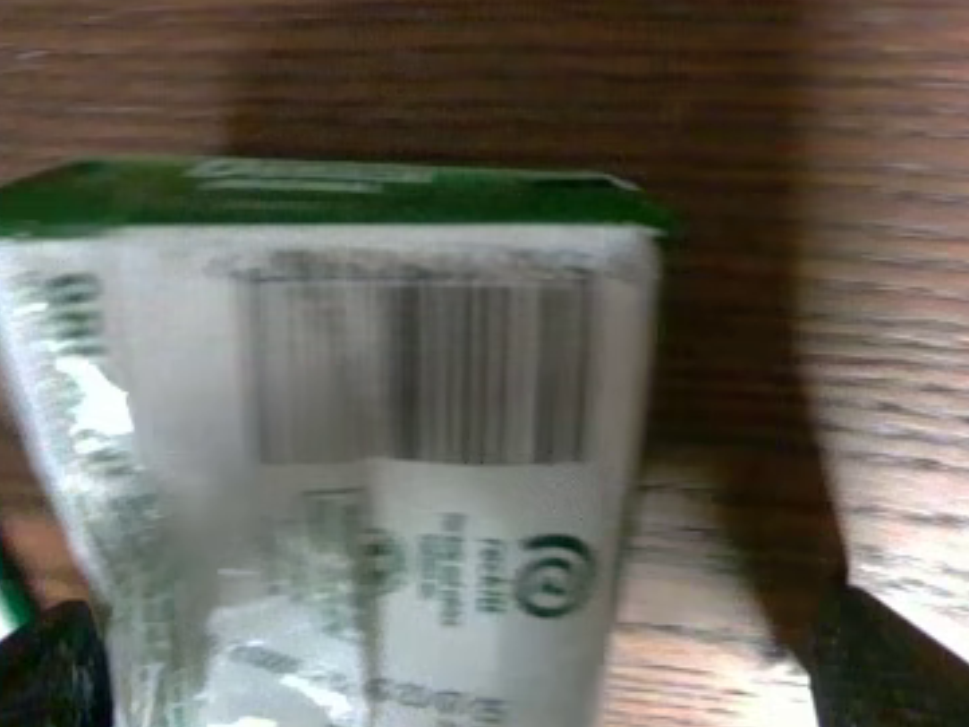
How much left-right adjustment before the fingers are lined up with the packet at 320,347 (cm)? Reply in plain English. Looks like 0.8 cm left.
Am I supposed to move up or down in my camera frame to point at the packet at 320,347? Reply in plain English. Move up in the image.
